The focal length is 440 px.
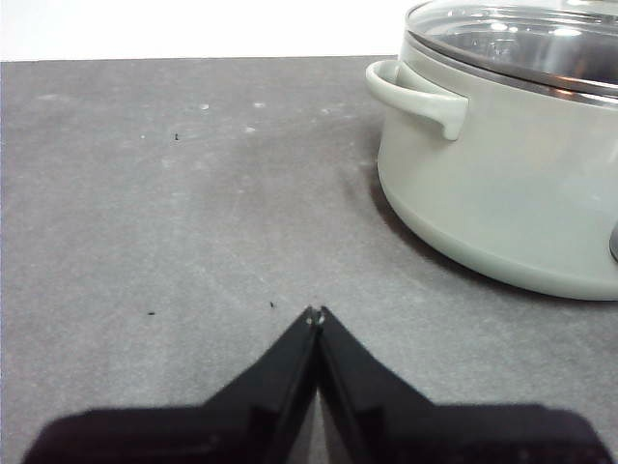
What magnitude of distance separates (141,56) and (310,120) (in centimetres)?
33.0

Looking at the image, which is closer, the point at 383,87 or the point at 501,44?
the point at 383,87

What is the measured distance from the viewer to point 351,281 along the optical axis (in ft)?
0.960

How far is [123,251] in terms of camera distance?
1.004 ft

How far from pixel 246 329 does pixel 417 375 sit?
3.92 inches

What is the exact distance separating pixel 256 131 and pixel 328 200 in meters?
0.150

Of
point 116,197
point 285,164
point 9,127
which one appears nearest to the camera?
point 116,197

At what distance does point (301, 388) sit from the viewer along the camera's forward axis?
98 millimetres

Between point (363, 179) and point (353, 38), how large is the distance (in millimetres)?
406

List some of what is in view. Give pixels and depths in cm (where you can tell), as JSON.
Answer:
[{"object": "lid", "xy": [521, 39]}, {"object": "pot", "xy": [502, 184], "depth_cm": 23.9}]

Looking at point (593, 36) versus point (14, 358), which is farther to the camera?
point (593, 36)

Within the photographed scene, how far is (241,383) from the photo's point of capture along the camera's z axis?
86mm

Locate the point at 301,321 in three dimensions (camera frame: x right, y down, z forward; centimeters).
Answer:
(-0.4, 2.4, 11.7)

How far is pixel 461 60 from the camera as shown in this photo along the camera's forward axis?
0.235 metres

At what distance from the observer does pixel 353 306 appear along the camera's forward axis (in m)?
0.274

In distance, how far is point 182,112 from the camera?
0.504 metres

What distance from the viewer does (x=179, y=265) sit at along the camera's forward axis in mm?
297

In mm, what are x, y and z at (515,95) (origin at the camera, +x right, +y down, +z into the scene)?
(98, -68, 217)
